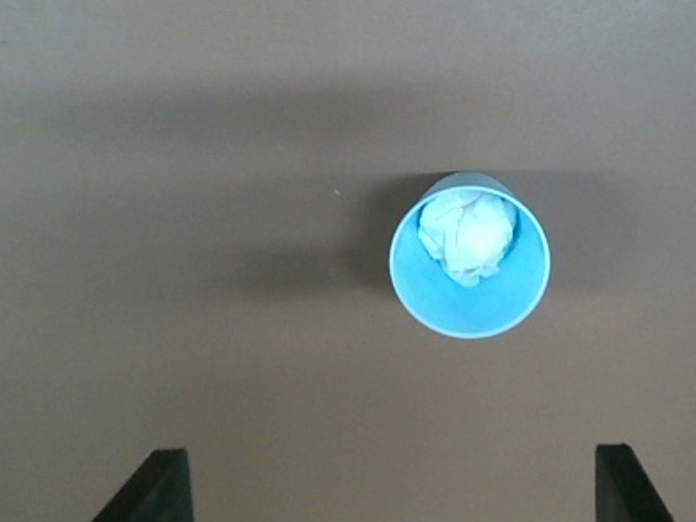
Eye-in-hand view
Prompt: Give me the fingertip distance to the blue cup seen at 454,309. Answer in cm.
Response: The gap between the jaw tips and the blue cup seen at 454,309 is about 20.1 cm.

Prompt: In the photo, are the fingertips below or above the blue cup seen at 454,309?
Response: The fingertips appear below the blue cup seen at 454,309 in the photo.

